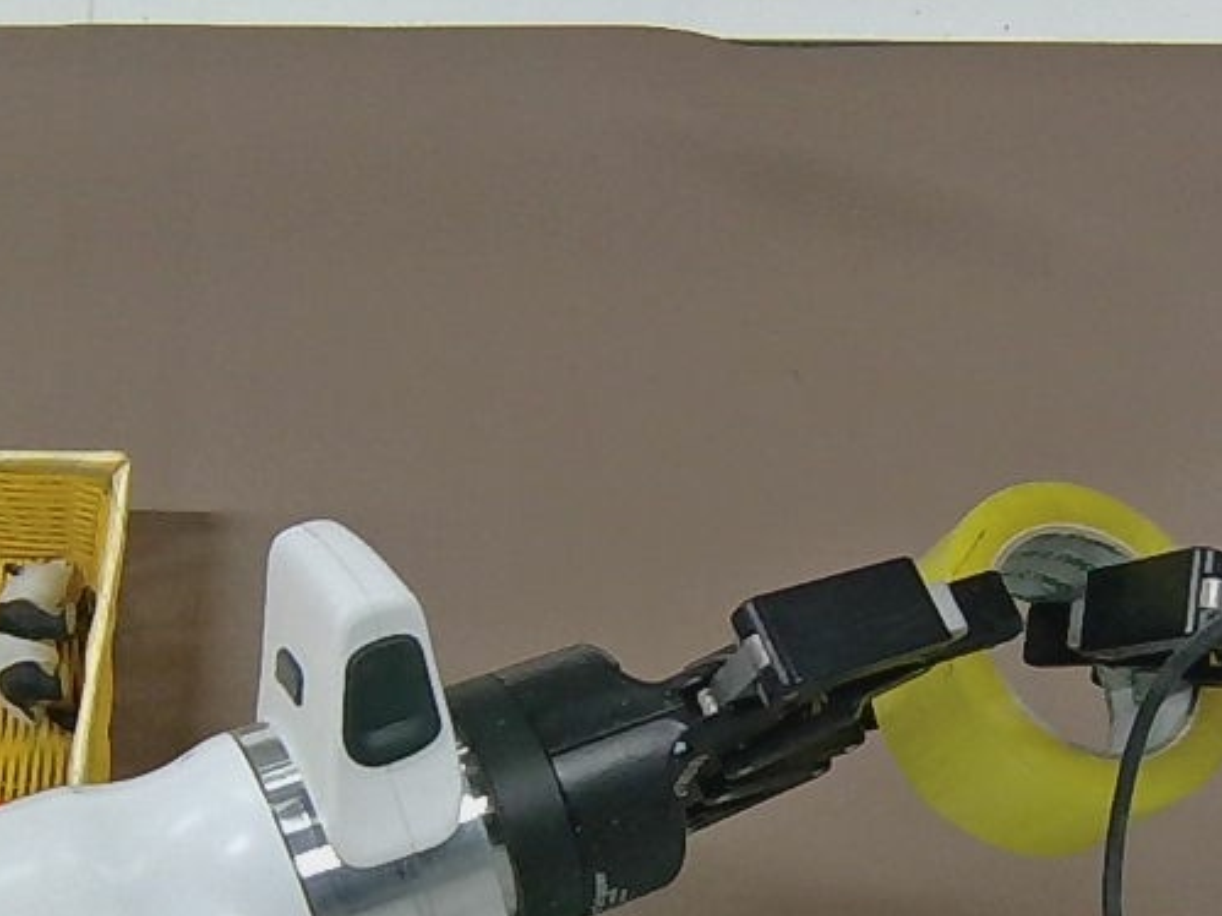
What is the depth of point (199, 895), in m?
0.407
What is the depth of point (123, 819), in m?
0.414
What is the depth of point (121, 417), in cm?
89.3
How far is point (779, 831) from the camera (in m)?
0.870
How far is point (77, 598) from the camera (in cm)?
85.4
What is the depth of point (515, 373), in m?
0.899
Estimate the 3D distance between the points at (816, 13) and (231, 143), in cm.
33.2
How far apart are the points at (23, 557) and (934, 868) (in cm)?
49.3
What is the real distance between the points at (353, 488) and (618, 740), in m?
0.492
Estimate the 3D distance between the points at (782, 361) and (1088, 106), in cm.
22.4
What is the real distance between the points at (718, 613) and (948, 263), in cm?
23.2
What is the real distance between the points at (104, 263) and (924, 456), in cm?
45.3
